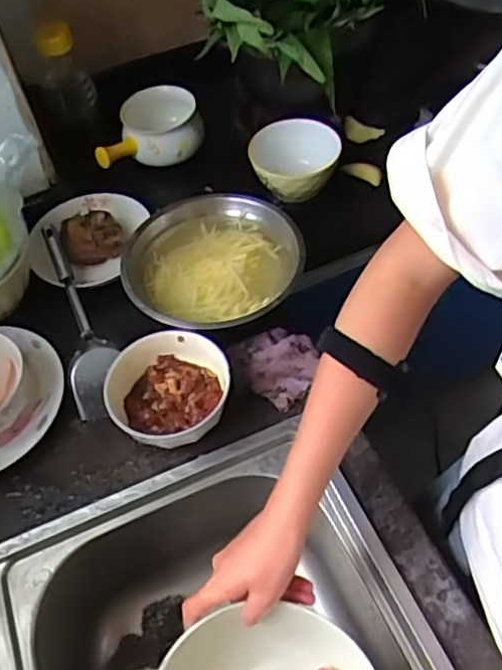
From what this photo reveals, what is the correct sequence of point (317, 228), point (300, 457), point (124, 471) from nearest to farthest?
point (300, 457), point (124, 471), point (317, 228)

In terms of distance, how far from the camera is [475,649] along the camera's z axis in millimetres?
565

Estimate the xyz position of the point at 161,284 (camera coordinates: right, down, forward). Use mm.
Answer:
(-119, -67, 815)

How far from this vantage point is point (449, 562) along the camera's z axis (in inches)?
24.28

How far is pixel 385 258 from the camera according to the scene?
461 millimetres

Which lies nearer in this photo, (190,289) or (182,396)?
(182,396)

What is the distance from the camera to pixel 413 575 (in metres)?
0.60

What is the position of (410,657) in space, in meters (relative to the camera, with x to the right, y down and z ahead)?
(0.157, 0.317, 0.603)

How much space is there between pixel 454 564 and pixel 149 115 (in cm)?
81.6

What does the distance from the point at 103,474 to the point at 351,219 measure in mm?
516

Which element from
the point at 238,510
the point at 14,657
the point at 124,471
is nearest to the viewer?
the point at 14,657

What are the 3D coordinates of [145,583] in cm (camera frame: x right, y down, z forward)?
(-13.3, 31.4, 77.2)

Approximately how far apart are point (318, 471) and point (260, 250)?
1.353 ft

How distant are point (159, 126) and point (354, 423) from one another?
75.3 cm

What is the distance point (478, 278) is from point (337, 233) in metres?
0.54

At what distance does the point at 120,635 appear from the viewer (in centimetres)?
75.8

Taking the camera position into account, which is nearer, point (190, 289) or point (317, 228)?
point (190, 289)

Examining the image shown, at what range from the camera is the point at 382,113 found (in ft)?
3.31

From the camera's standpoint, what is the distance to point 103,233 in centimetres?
88.7

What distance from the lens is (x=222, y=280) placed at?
796mm

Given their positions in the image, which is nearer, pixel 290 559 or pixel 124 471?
pixel 290 559

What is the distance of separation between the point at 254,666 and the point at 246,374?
12.39 inches

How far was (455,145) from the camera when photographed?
366 millimetres
